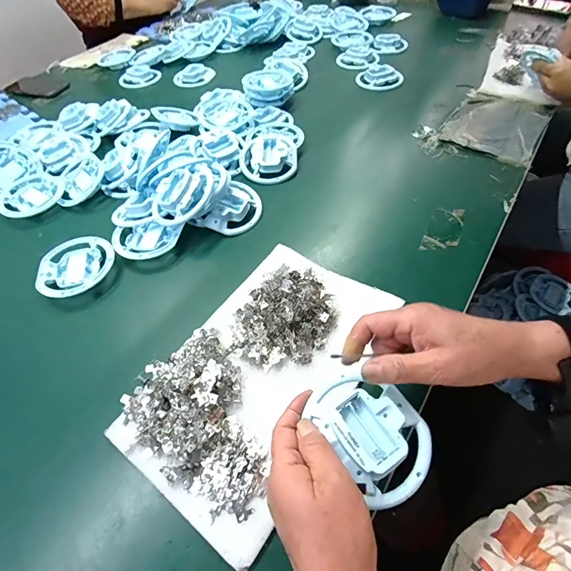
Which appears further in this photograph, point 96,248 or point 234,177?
point 234,177

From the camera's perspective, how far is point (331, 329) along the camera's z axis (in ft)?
1.31

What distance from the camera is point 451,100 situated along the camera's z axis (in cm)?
76.2

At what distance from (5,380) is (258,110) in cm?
64.6

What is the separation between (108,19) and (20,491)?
4.289ft

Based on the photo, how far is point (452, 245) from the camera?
48.4cm

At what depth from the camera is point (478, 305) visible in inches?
31.97

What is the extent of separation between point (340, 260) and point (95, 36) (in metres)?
1.41

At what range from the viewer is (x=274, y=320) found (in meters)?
0.40

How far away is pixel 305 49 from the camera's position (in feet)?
3.08

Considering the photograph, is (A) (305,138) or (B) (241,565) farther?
(A) (305,138)

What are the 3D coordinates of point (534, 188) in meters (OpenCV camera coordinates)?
(0.568, -0.221, 0.790)

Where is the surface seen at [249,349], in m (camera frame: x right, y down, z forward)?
(-0.041, 0.071, 0.388)

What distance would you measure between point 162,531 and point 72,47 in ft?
5.44

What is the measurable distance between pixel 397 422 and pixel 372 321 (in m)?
0.08

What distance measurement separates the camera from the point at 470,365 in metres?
0.27

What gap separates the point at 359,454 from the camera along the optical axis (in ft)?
0.87

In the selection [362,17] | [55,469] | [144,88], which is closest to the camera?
[55,469]

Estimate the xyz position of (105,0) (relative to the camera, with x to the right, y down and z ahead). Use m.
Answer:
(-0.548, -0.867, 1.054)

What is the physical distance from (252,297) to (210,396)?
13.9 cm

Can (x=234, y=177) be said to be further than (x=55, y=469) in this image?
Yes

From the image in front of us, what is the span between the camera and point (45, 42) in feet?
4.12

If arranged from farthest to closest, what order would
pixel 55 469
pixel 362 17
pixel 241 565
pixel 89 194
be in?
pixel 362 17
pixel 89 194
pixel 55 469
pixel 241 565
